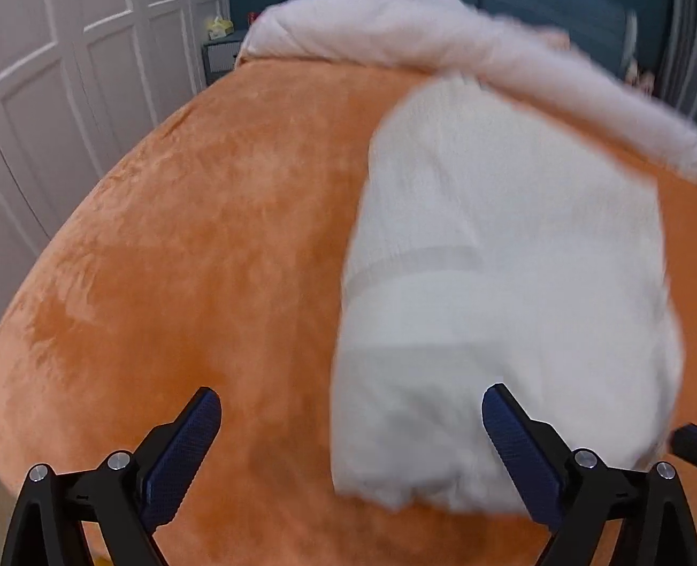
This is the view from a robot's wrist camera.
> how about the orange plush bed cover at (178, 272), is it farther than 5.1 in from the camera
Yes.
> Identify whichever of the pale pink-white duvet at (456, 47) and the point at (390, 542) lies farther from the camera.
pale pink-white duvet at (456, 47)
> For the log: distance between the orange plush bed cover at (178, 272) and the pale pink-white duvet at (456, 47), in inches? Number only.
34
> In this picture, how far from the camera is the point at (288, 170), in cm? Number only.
41
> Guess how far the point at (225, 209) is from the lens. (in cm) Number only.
36
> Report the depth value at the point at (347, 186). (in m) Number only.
0.39
